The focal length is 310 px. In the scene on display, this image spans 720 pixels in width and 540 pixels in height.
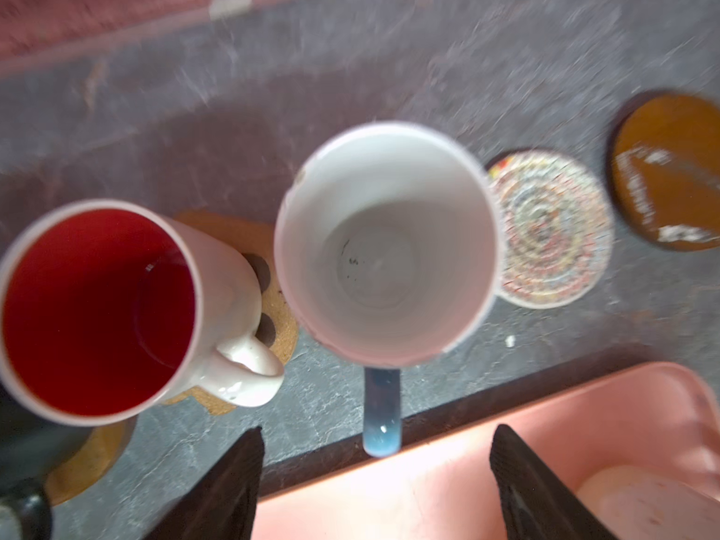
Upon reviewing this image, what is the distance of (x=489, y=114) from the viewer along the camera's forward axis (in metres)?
0.23

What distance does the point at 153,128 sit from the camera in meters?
0.23

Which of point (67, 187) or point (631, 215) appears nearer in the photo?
point (631, 215)

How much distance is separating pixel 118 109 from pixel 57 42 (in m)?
0.07

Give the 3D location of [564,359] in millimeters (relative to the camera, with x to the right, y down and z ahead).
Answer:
(143, 59, 212)

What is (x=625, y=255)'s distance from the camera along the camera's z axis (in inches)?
8.56

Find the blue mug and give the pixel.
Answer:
(388, 240)

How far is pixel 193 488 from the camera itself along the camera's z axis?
7.4cm

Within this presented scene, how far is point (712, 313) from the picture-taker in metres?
0.21

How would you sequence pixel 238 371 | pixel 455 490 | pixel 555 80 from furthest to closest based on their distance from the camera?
pixel 555 80
pixel 455 490
pixel 238 371

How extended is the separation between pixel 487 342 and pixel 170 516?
195mm

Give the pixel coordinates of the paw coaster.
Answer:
(284, 307)

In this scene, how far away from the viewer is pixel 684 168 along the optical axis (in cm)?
20.9

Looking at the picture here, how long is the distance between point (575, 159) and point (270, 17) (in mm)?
250

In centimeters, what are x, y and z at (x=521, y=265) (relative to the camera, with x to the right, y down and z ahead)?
(11.2, -0.3, 21.2)

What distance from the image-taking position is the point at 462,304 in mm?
121

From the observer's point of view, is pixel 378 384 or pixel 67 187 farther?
pixel 67 187

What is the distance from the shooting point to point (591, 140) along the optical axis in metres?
0.23

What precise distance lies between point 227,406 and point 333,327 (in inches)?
5.32
